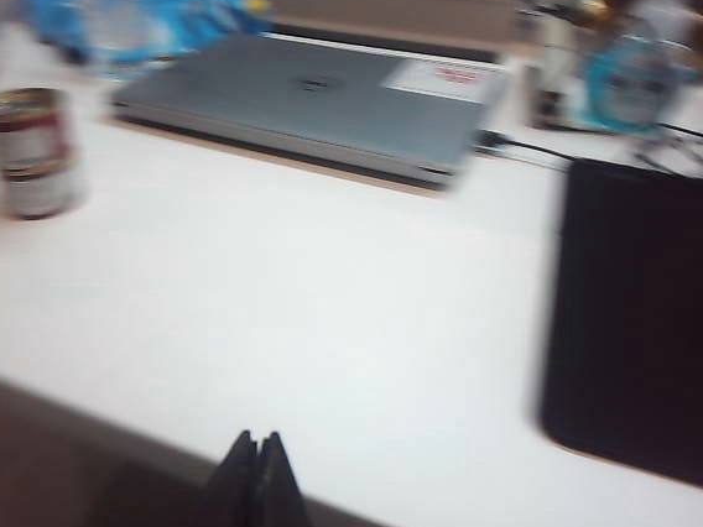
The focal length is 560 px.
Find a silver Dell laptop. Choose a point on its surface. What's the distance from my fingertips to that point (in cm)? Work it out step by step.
Where the fingertips would meet: at (261, 456), depth ≈ 9.6 cm
Silver Dell laptop: at (396, 115), depth ≈ 48.1 cm
Forward = object depth − fingertip depth = 48.1 − 9.6 = 38.5 cm
Right of the fingertips ≈ 8.0 cm
Down from the fingertips ≈ -14.1 cm
Distance = √(forward² + right² + down²) = √(38.5² + 8.0² + (-14.1)²) = 41.8 cm
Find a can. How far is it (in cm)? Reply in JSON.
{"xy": [22, 120], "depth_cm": 34.7}
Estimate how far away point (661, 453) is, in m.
0.242
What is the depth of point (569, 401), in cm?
26.4
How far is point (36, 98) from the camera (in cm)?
37.1
